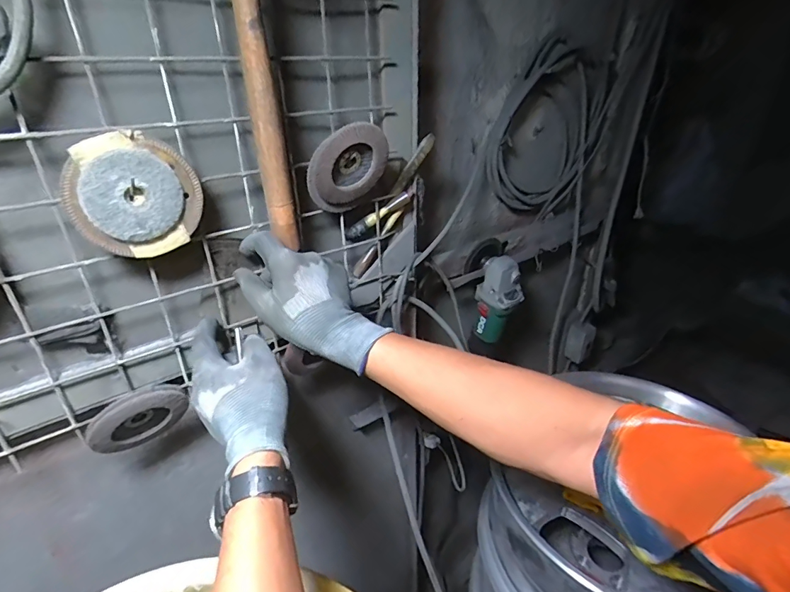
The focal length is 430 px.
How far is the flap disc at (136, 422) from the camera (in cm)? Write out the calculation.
Endpoints: (85, 443), (187, 392)
Actual size ≈ 12.7 cm
Apparent size = √((187 - 85)² + (443 - 392)²) = 114 px
Depth = focal length × actual size / apparent size = 430 × 12.7 / 114 = 47.9 cm
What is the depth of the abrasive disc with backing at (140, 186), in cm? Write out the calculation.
Endpoints: (61, 194), (203, 194)
Actual size ≈ 12.8 cm
Apparent size = 203 - 61 = 142 px
Depth = focal length × actual size / apparent size = 430 × 12.8 / 142 = 38.8 cm
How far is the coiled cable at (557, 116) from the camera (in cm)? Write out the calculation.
Endpoints: (586, 55), (507, 208)
Actual size ≈ 34.7 cm
Apparent size = √((586 - 507)² + (208 - 55)²) = 172 px
Depth = focal length × actual size / apparent size = 430 × 34.7 / 172 = 86.8 cm
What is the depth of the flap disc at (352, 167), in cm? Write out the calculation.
Endpoints: (347, 124), (347, 210)
Actual size ≈ 9.8 cm
Apparent size = 210 - 124 = 86 px
Depth = focal length × actual size / apparent size = 430 × 9.8 / 86 = 49.0 cm
